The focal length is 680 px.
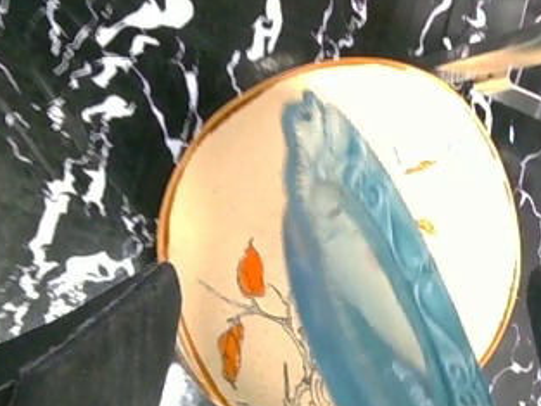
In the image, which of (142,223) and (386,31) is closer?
(142,223)

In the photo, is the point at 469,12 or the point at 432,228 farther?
the point at 469,12

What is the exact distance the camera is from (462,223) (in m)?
0.37

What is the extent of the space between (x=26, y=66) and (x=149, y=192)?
0.08 metres

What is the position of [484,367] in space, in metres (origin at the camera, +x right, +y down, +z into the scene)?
(0.134, 0.103, 0.408)

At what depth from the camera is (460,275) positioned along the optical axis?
372 mm

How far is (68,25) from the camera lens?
331mm

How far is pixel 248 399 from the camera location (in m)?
0.33

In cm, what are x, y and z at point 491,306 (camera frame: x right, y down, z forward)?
(12.6, 5.9, 37.1)

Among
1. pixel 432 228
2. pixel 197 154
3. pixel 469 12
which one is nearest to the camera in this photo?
pixel 197 154

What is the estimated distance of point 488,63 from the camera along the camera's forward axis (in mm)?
311

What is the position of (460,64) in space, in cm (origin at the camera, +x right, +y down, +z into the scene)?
(9.5, -6.9, 32.6)

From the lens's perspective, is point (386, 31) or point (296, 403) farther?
point (386, 31)

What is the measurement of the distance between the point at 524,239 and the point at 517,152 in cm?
5.6

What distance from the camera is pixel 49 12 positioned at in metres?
0.33

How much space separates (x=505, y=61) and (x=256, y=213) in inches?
5.49

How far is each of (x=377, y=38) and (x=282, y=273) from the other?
144mm

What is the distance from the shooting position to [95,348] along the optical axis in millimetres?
107

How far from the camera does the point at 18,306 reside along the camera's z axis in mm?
331

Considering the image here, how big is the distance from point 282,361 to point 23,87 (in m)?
0.18

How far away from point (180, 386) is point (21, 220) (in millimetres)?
113

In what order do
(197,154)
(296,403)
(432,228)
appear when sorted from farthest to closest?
1. (432,228)
2. (296,403)
3. (197,154)

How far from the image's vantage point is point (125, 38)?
0.34 metres
